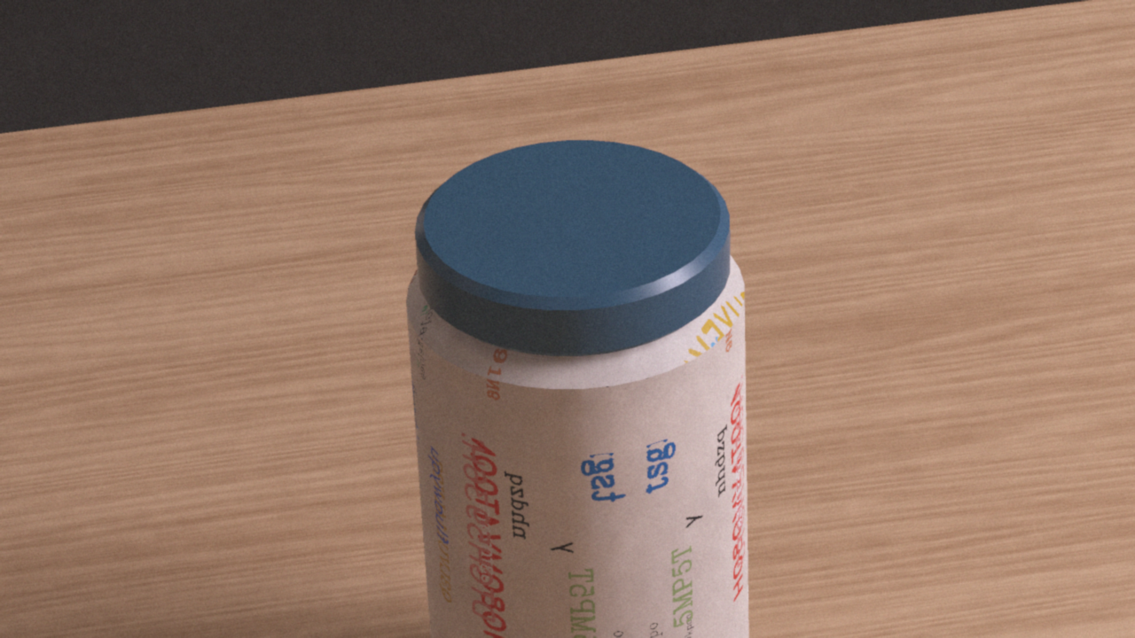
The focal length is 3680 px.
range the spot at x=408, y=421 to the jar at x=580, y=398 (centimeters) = 21.0
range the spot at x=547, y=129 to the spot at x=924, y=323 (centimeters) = 15.3
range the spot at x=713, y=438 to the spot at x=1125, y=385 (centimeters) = 21.8
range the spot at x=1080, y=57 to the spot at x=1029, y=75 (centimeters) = 2.0
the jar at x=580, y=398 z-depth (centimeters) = 77.9
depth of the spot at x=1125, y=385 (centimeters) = 98.6
